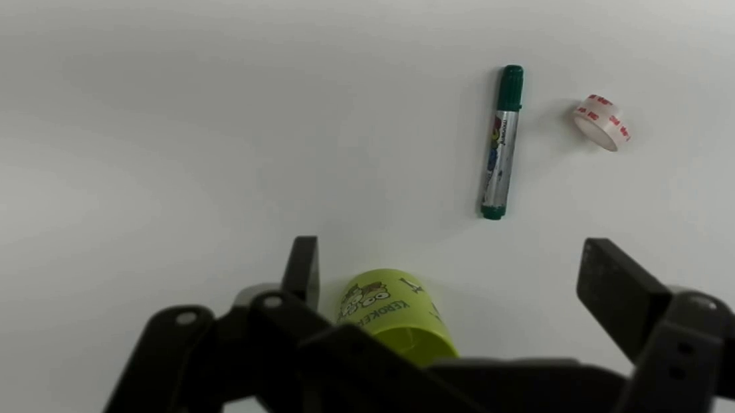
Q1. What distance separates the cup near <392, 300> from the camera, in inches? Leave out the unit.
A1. 13.9

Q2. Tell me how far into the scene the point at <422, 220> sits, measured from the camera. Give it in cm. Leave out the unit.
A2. 40.3

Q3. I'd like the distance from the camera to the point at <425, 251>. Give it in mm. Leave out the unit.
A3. 411

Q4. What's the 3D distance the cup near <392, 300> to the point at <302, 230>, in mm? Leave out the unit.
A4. 97

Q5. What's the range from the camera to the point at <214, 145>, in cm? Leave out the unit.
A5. 37.0

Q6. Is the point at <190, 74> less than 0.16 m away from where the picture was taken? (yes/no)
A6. No.

